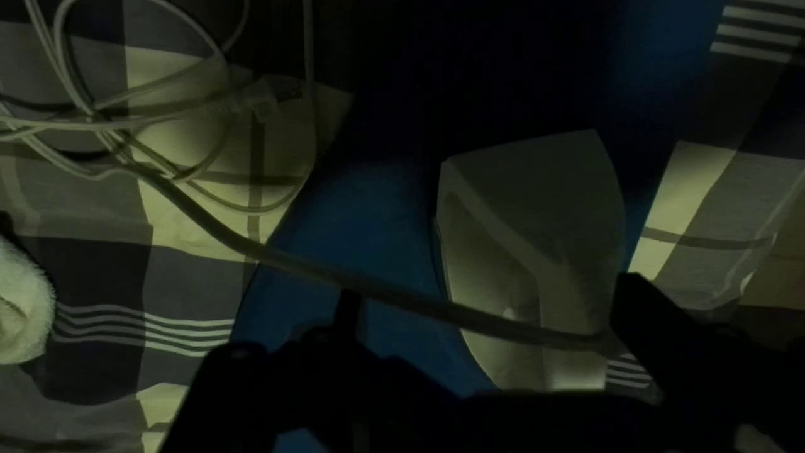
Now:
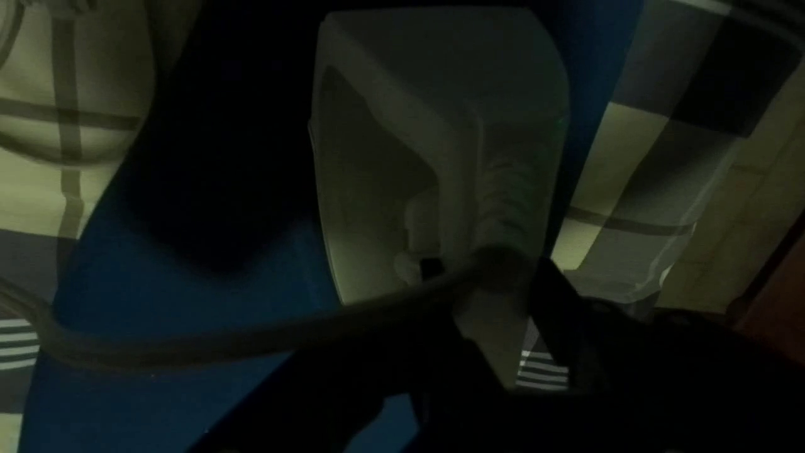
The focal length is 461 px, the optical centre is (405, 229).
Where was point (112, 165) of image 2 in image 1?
[281, 210]
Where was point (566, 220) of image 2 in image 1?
[642, 238]
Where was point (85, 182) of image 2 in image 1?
[262, 224]
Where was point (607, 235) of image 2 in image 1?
[681, 251]
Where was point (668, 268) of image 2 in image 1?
[749, 274]
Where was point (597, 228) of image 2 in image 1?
[672, 244]
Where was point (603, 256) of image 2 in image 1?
[678, 269]
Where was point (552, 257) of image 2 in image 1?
[631, 268]
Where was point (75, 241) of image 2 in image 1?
[255, 265]
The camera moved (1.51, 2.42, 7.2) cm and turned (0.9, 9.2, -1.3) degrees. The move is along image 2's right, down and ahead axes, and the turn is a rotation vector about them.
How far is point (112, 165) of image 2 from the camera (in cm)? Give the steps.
Match in image 1: (281, 210)
Lens distortion: small
Without the rotation = (281, 210) rotated by (-0.9, -9.2, 1.3) degrees = (198, 213)
Disparity in x = 198 - 112 = 86 px
Pixels from centre = 198 - 405 = -207 px
Depth = (focal length * move right - pixels from centre * move ahead) / disparity = (461 * 1.51 - (-207) * 7.2) / 86 = (696.11 - (-1490.4)) / 86 = 2186.51 / 86 = 25.4 cm
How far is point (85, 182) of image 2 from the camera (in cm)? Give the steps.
Match in image 1: (262, 224)
Lens distortion: small
Without the rotation = (262, 224) rotated by (-0.9, -9.2, 1.3) degrees = (176, 227)
Disparity in x = 176 - 85 = 91 px
Pixels from centre = 176 - 405 = -229 px
Depth = (focal length * move right - pixels from centre * move ahead) / disparity = (461 * 1.51 - (-229) * 7.2) / 91 = (696.11 - (-1648.8)) / 91 = 2344.91 / 91 = 25.8 cm
